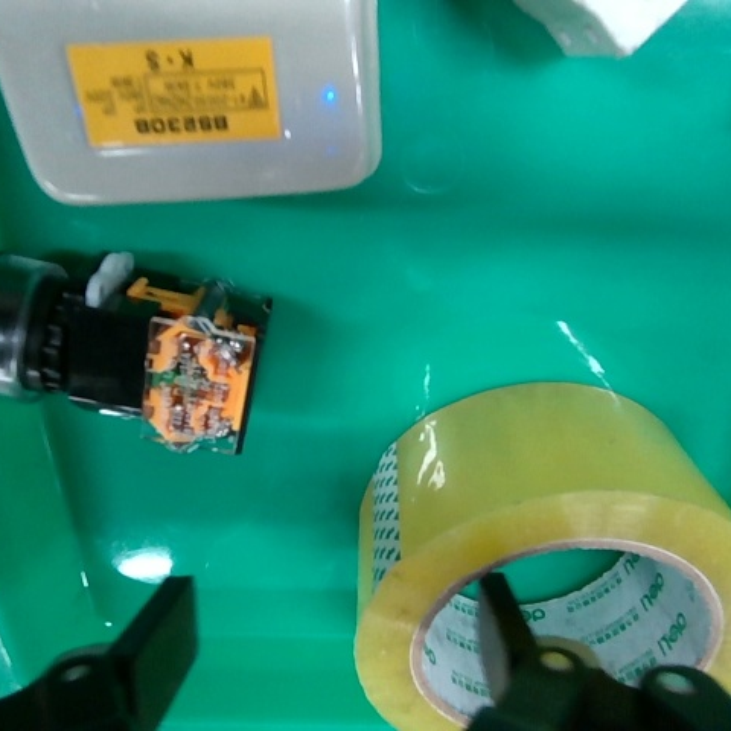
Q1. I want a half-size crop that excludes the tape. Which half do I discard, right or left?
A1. right

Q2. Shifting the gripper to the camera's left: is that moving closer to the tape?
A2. no

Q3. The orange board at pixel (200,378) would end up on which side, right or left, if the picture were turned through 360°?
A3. left

